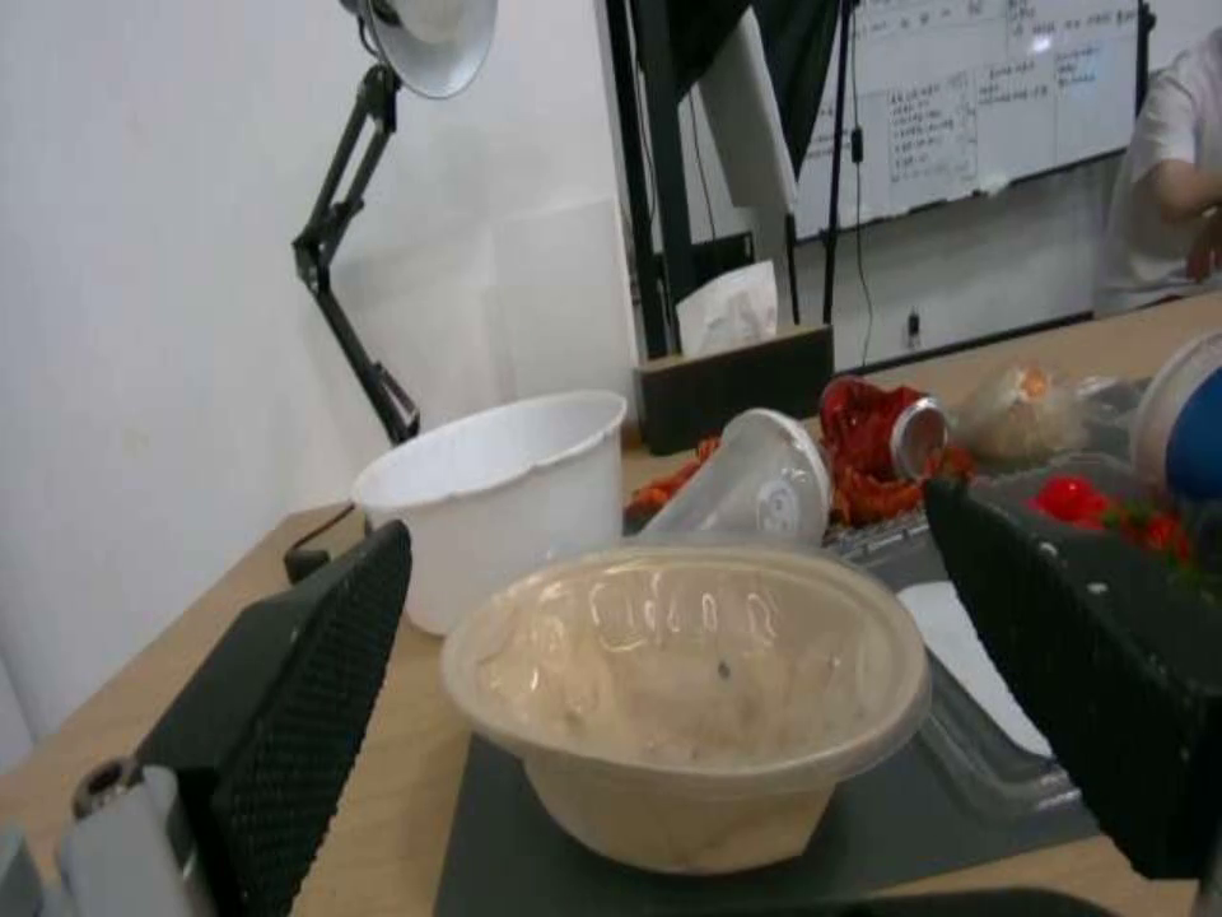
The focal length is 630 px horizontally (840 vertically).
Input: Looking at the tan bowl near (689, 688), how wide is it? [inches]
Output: ~6.6 inches
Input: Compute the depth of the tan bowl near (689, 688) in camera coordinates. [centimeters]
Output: ~30.3 centimeters
